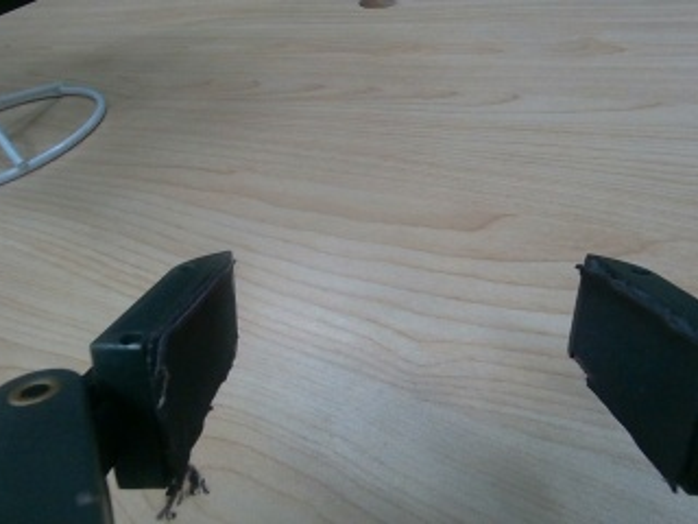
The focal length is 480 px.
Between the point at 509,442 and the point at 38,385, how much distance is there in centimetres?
10.6

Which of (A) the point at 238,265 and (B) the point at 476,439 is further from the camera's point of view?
(A) the point at 238,265

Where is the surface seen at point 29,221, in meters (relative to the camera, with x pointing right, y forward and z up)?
(-0.163, 0.243, 0.021)

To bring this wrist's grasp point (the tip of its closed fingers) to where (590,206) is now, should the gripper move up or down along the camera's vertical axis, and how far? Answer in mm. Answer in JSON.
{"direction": "up", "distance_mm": 28}

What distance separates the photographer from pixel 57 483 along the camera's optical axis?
0.154 ft

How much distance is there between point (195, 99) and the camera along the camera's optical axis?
31.7cm

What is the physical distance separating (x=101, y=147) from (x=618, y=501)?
0.31 m

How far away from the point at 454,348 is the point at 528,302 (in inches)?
1.19

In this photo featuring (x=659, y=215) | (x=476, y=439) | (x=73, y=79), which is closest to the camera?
(x=476, y=439)

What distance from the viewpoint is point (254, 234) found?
0.20m

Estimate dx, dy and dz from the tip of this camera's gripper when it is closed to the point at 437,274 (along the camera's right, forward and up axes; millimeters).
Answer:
(21, 56, 2)

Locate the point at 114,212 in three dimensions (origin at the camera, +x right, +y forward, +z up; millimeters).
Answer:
(-115, 234, 24)

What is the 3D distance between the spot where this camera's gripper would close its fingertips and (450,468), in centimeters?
4.9

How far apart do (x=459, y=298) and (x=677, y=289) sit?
0.277ft

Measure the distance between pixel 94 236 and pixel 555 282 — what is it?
19.9cm

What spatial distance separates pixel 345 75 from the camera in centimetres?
30.4

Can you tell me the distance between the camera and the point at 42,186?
267 mm

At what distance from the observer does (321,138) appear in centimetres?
25.1

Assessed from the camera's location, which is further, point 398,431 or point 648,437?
point 398,431

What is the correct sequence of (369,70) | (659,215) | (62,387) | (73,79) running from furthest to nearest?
(73,79) → (369,70) → (659,215) → (62,387)

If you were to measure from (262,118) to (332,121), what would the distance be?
45 millimetres

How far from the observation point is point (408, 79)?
0.931 feet

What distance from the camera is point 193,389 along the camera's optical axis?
0.08 metres

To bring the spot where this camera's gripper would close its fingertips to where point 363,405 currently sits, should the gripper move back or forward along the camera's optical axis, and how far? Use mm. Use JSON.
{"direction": "forward", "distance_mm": 25}

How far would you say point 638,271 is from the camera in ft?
0.28

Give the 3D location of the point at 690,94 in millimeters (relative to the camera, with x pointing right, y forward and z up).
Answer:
(164, 222, 80)
